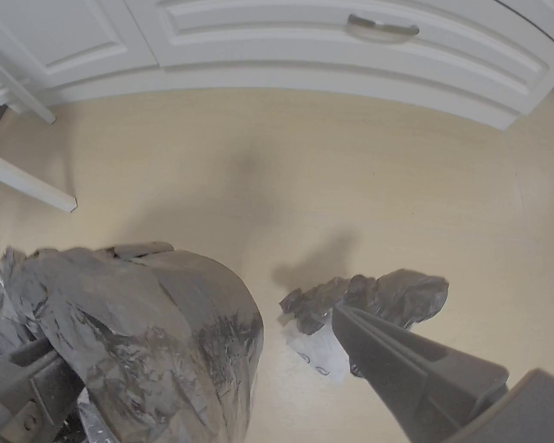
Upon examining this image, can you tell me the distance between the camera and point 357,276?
0.236 metres

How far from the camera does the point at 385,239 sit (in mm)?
346

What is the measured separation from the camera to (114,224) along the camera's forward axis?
1.125 feet

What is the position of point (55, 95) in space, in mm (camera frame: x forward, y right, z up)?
(385, -644, 376)

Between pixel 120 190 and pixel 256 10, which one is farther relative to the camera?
pixel 120 190

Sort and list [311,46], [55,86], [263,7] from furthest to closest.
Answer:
[55,86], [311,46], [263,7]

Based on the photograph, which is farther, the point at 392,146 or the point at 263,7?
the point at 392,146

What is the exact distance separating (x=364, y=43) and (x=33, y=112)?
1026mm

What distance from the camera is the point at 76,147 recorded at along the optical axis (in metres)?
0.391

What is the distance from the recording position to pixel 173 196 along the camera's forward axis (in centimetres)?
36.0

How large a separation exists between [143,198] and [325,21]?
1.398ft

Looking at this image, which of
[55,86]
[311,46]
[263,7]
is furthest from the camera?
[55,86]

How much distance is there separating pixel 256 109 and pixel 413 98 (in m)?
0.324

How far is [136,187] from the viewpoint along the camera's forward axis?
0.364m

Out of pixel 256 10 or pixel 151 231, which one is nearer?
pixel 256 10

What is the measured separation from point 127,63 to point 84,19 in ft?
0.427

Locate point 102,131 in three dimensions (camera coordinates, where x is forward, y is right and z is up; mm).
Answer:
(400, -413, 216)

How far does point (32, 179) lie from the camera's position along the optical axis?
0.237 m

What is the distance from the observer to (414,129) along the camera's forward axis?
39.6 cm

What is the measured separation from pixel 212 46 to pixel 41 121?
2.177 ft

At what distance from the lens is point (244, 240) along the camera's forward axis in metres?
0.343

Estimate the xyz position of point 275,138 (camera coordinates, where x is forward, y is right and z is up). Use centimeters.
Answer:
(38.8, 0.0, 14.9)

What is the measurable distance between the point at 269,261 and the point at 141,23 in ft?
1.490
